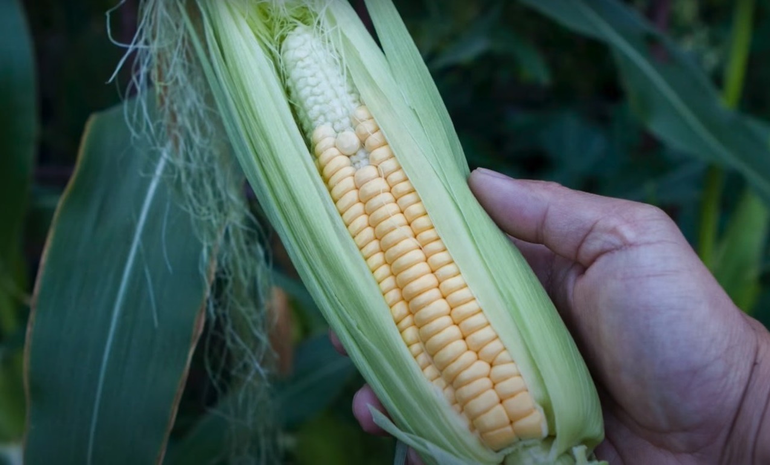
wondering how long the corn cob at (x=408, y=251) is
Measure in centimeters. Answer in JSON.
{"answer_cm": 16.5}

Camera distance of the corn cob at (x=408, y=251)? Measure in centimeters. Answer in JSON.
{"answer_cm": 33.6}

